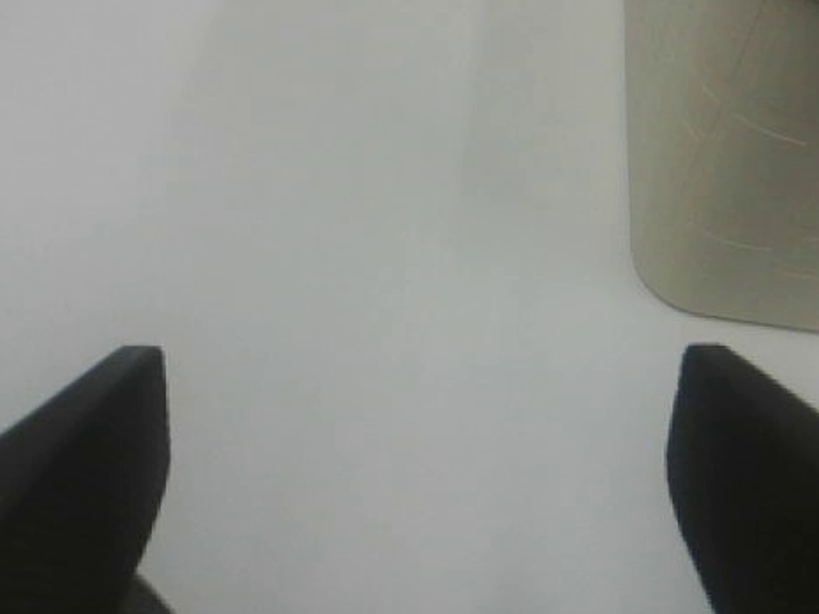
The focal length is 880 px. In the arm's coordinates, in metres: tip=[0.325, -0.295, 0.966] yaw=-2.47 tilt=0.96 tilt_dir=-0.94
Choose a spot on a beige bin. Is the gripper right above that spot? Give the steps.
Beige bin: at (818, 124)
Spot straight below the gripper: below the picture
Offset right in the picture: about 0.144 m
Offset up in the picture: about 0.139 m
Picture right, in the arm's axes = (cos(yaw), sin(yaw)) = (cos(-2.47), sin(-2.47)) = (-0.783, -0.622)
Picture up, in the arm's axes = (-sin(yaw), cos(yaw)) = (0.622, -0.783)
Move = offset right * picture right + offset up * picture up = 0.144 * (-0.783, -0.622) + 0.139 * (0.622, -0.783) = (-0.026, -0.198) m
New position = tip + move = (0.325, -0.295) + (-0.026, -0.198) = (0.299, -0.493) m
Length of the move = sqrt((-0.026)^2 + (-0.198)^2) = 0.200 m
Lined up (within 0.02 m)? 0.200 >= 0.02, so no
